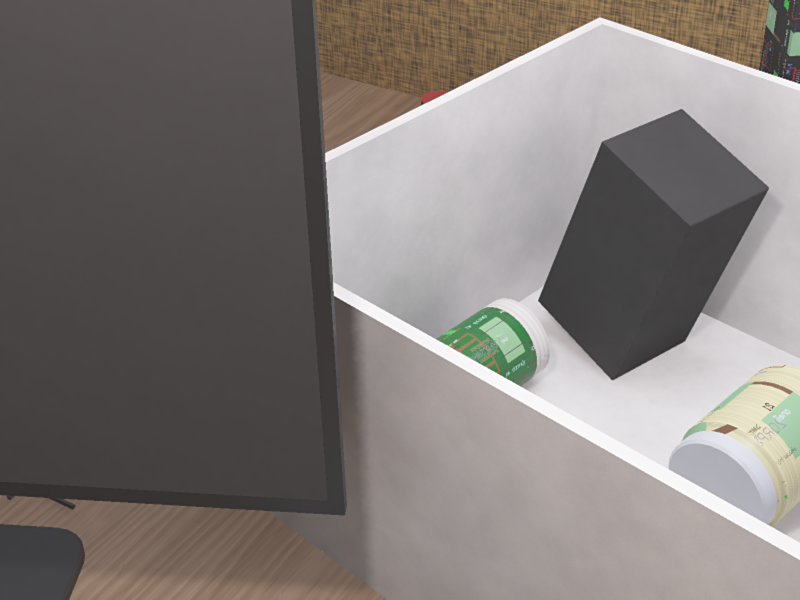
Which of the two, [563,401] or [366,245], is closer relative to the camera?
[366,245]

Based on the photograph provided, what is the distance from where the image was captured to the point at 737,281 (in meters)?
1.046

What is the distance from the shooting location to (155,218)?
0.635 m

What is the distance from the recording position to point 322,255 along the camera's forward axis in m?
0.638

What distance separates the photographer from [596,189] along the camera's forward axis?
951 millimetres

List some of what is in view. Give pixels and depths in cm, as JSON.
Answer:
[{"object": "jar", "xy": [749, 446], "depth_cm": 84.2}]

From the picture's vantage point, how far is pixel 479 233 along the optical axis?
3.358 feet

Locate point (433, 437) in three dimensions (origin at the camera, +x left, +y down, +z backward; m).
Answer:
(-0.018, 0.075, -0.731)

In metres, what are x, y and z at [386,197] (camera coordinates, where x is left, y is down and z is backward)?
(0.009, -0.071, -0.924)

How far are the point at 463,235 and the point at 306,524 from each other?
25.9 centimetres

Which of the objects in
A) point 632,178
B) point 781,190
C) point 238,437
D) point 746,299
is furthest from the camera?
point 746,299

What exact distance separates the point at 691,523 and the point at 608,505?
49 millimetres

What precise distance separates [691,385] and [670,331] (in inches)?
1.72

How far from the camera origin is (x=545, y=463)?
0.670 m

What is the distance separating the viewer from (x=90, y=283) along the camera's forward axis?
661 millimetres

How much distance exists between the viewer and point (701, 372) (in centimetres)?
102.4

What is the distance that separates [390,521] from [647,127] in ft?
1.132

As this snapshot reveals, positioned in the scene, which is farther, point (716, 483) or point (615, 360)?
point (615, 360)
